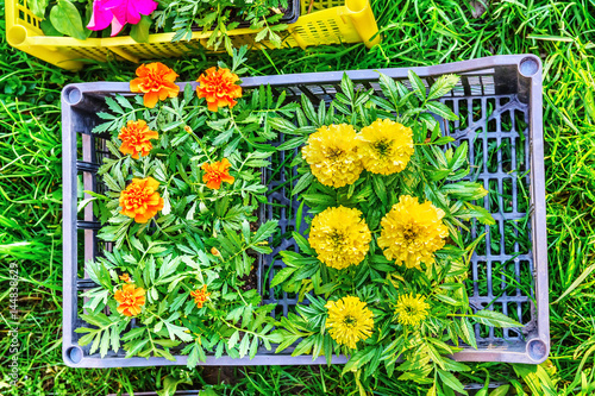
- need width of the yellow marigold flower seen at (x=412, y=232)
Answer in cm. Roughly is fine.
= 7
- Can u tell how long the black plastic crate seen at (x=483, y=126) is
Answer in cm. Roughly is fine.
= 65
- In this image, is the orange marigold flower seen at (x=155, y=82) narrower than 4 centimetres? (yes/no)
= no
- Which is nearer to the camera, would you say: the yellow marigold flower seen at (x=412, y=232) or the black plastic crate seen at (x=483, y=126)?
= yellow marigold flower
